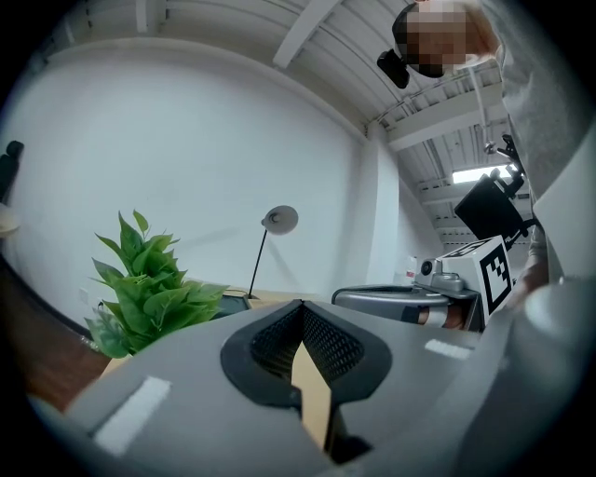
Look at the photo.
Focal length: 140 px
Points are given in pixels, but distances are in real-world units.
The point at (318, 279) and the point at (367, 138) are 66.9 in apart.
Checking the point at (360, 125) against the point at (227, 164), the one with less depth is the point at (227, 164).
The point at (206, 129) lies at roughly 26.9 in from the camera.
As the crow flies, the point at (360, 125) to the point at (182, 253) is 85.1 in.
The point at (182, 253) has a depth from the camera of 26.1 in.
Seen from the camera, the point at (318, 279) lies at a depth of 43.9 in.
